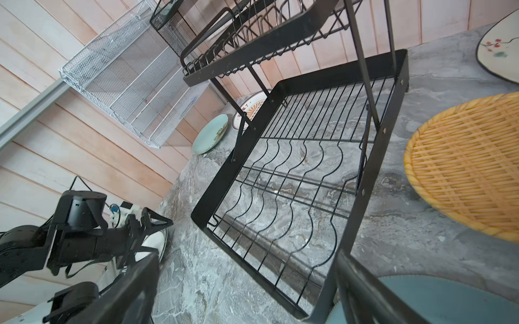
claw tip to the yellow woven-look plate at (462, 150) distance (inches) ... 12
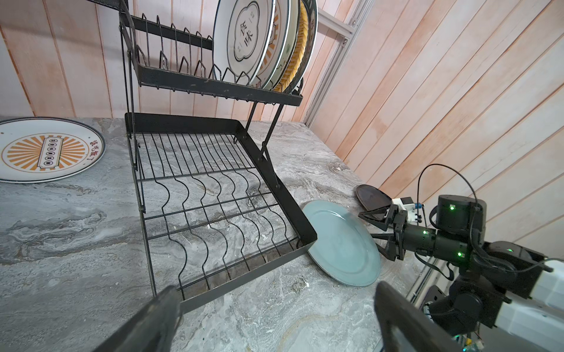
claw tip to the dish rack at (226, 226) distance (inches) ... 13
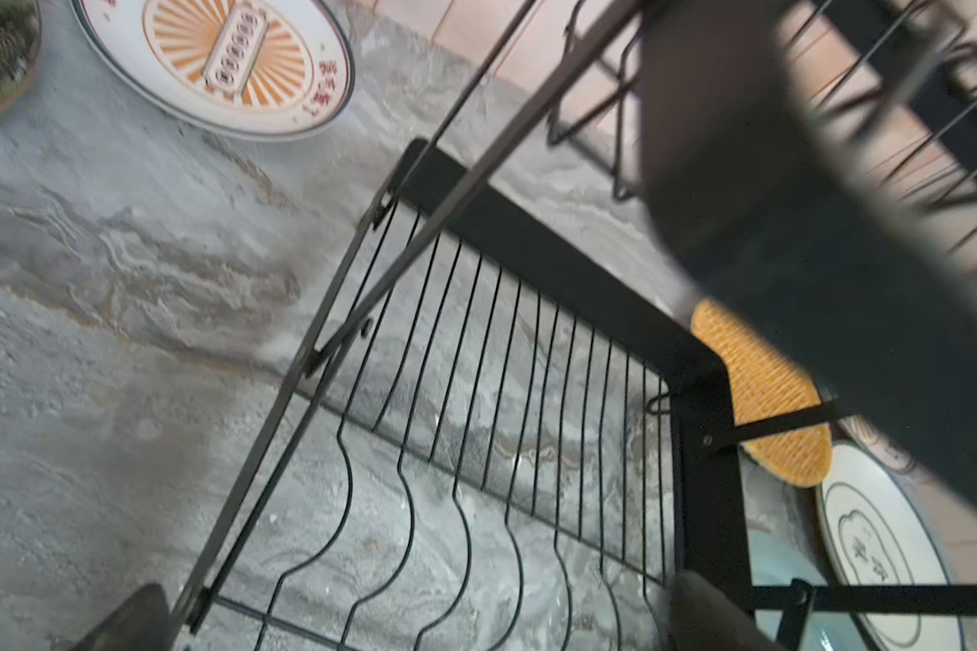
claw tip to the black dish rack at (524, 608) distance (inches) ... 9
